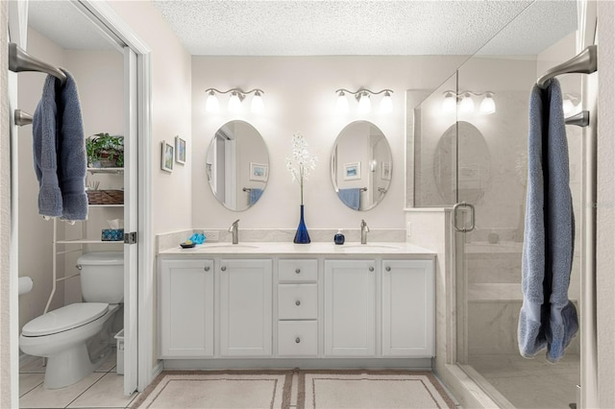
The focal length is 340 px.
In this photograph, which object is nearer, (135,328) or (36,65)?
(36,65)

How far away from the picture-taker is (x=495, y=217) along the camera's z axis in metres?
1.68

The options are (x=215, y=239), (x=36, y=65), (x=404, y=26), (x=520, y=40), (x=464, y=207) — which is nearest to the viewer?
(x=36, y=65)

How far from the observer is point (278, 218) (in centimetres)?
289

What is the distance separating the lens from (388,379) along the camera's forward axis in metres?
2.17

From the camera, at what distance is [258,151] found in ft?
9.46

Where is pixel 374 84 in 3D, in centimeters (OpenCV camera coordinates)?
(57, -103, 289)

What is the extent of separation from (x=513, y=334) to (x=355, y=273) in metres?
0.96

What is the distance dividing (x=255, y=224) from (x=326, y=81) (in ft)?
4.49

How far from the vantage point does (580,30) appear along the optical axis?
70 cm

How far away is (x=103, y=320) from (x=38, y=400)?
1.63 feet

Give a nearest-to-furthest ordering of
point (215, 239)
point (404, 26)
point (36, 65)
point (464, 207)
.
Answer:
point (36, 65), point (464, 207), point (404, 26), point (215, 239)

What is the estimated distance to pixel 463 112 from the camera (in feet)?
6.52

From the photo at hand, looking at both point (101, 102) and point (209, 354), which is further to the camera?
point (101, 102)

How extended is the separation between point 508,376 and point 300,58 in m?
2.64

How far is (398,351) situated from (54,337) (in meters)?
2.07

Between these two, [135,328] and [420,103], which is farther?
[420,103]

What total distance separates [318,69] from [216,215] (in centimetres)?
153

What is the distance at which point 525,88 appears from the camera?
1409 mm

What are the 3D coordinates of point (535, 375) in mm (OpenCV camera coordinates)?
(958, 720, 1418)

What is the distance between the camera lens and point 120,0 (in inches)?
71.0

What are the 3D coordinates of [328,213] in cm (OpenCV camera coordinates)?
(18, 8, 290)

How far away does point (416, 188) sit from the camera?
2.79m
